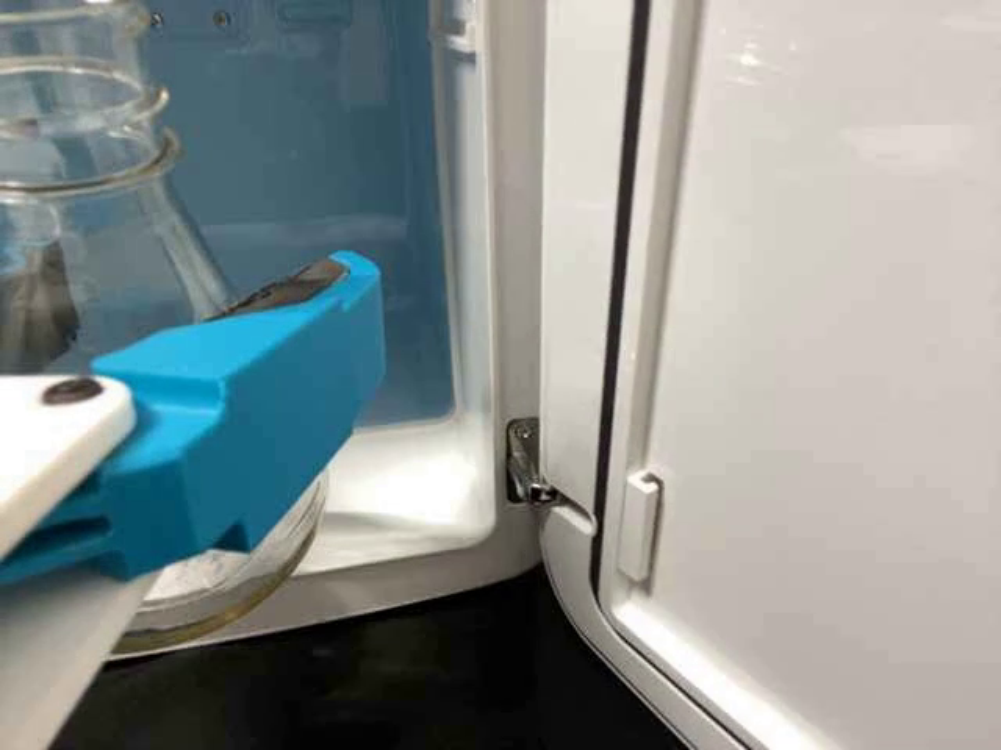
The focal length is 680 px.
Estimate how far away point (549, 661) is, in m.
0.228
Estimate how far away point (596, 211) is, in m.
0.162
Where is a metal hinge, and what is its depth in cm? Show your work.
Location: (529, 488)
Endpoints: (528, 417), (533, 505)
Size in pixels = √((533 − 528)² + (505 − 417)²) = 88 px
Physical size ≈ 2.8 cm
Distance = focal length × physical size ÷ size in pixels = 680 × 2.8 ÷ 88 = 21.6 cm
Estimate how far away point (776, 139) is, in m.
0.127
